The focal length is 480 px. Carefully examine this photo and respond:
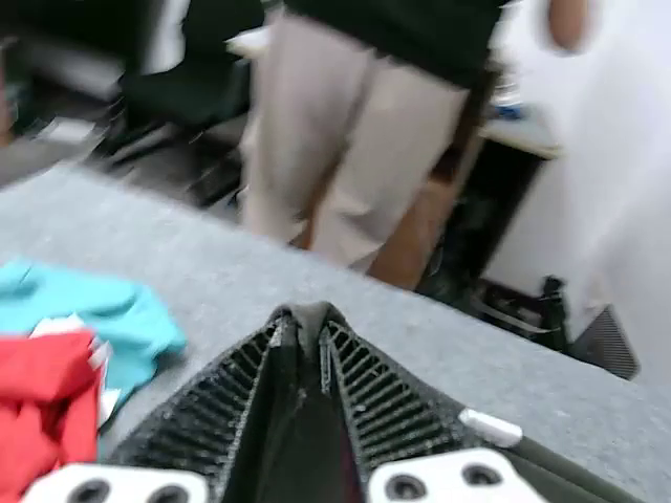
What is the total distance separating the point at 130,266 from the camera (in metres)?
0.58

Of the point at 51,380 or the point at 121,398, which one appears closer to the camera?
the point at 51,380

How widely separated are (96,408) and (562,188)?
1.30 m

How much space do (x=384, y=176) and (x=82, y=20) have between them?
175.4cm

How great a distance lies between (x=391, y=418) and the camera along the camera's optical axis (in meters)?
0.09

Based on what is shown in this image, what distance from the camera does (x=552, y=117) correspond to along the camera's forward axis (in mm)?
1299

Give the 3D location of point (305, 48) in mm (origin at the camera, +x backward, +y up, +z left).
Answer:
(-777, 320, 29)

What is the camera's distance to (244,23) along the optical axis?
1.65m

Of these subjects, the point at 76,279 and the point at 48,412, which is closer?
the point at 48,412

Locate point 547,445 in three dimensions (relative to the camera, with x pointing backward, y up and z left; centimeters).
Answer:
(-47.5, -19.9, -22.3)

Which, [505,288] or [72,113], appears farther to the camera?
[72,113]

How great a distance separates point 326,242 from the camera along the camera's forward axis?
0.97 meters

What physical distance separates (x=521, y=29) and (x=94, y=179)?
3.685 ft

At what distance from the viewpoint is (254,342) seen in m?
0.12

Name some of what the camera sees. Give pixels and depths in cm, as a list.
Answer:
- teal shirt [95,308]: 48.6 cm
- red shirt [42,410]: 36.7 cm

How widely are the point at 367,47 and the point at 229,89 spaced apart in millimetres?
1029

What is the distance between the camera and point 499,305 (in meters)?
1.48

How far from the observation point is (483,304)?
4.810 feet
